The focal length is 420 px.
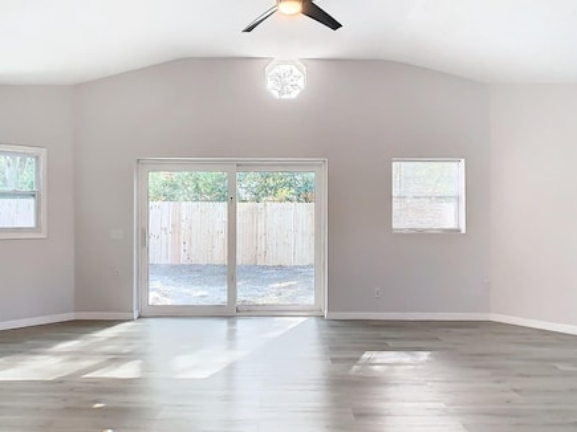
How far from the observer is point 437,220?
17.6 feet

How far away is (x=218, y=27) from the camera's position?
14.3 feet

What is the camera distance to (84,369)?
134 inches

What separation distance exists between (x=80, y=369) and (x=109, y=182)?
2.51 m

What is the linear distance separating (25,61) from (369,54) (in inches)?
149

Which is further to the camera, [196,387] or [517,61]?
[517,61]

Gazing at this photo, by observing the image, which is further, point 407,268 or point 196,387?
point 407,268

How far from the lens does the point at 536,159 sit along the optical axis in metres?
5.00

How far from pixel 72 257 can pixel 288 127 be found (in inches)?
123

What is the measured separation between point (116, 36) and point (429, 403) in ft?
14.2

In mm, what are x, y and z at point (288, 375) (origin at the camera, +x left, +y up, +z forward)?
(2, -1268, 3279)

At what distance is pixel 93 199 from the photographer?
517cm

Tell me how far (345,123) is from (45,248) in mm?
3950

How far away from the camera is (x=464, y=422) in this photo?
2530 mm

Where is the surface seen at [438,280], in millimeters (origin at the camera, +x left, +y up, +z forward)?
(-1849, -802, 5223)

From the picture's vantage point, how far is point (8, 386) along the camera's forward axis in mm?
3003

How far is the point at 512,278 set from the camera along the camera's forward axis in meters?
5.09

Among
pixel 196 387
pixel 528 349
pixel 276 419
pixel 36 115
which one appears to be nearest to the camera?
pixel 276 419

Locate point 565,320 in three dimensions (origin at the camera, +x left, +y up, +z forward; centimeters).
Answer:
(-311, -118, 477)

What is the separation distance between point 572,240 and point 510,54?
7.05 feet

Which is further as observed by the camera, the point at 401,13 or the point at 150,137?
the point at 150,137

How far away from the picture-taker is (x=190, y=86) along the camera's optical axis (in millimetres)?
5247

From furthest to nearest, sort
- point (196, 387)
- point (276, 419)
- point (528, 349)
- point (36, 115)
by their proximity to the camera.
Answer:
point (36, 115) > point (528, 349) > point (196, 387) > point (276, 419)
